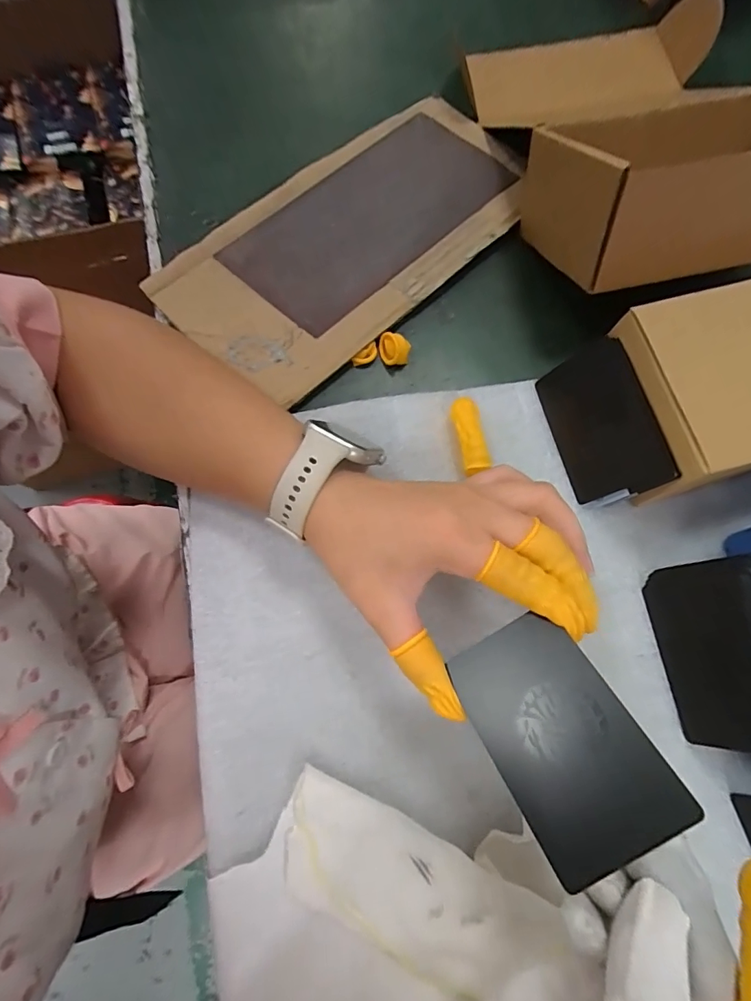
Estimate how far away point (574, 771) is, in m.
0.177
